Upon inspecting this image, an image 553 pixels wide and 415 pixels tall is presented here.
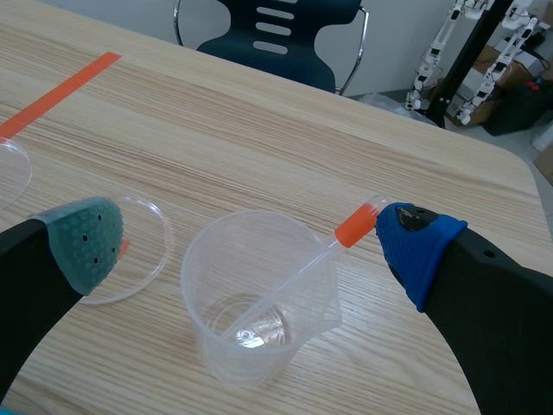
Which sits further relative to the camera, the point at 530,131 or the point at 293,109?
the point at 530,131

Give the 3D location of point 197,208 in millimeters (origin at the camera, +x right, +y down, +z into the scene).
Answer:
(-74, 3, 296)

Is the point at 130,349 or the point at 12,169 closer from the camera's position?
the point at 130,349

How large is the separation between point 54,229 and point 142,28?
52.74 inches

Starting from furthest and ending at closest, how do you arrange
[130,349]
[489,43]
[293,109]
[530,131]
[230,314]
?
[530,131] > [489,43] > [293,109] > [230,314] > [130,349]

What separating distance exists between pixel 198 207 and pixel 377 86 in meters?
1.661

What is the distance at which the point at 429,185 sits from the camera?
0.367 m

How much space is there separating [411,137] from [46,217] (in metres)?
0.407

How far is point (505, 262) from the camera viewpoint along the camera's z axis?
0.073 metres

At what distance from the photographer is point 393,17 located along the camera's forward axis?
141.2cm

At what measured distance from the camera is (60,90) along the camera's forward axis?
0.361m

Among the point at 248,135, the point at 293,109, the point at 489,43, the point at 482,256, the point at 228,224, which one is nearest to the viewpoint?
the point at 482,256

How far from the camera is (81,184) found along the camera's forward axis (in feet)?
0.953

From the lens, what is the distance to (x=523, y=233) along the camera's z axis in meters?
0.347

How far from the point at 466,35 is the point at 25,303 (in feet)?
6.079

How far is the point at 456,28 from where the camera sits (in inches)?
57.29

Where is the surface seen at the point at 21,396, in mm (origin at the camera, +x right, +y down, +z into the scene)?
(-151, 110, 193)

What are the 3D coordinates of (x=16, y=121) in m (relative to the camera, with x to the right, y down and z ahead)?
(-0.257, -0.082, 0.323)

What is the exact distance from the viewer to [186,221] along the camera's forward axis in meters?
0.286

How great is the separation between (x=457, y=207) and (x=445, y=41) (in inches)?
54.85

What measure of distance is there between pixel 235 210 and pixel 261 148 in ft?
0.287

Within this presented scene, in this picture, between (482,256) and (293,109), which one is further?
(293,109)

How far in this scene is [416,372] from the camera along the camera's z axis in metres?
0.240
